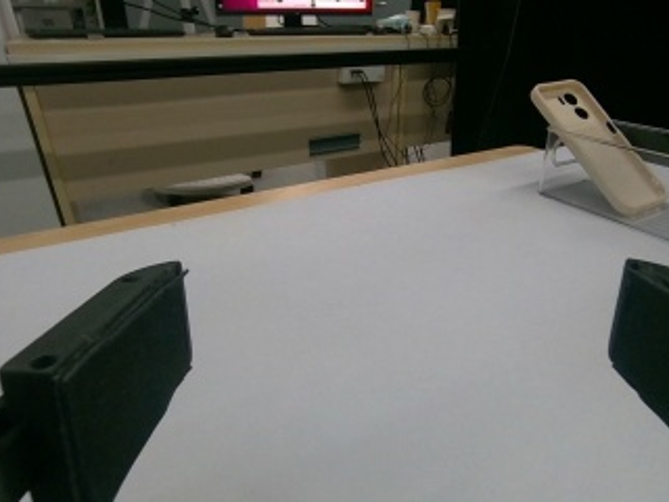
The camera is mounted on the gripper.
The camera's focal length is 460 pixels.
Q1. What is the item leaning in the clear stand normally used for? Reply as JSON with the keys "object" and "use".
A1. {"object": "phone case", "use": "protecting a phone from knocks and scratches"}

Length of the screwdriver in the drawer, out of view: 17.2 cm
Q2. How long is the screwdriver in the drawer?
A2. 17.2 cm

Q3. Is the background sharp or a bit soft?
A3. A bit soft

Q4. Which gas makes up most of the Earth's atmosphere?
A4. Nitrogen

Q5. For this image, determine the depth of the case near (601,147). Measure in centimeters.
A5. About 46.2 cm from the camera.

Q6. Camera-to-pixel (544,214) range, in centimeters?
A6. Close to 44.6 cm.

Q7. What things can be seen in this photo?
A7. A beige phone case on a clear stand, a white-topped table, two dark gripper fingers, and a desk with a screen and cables behind.

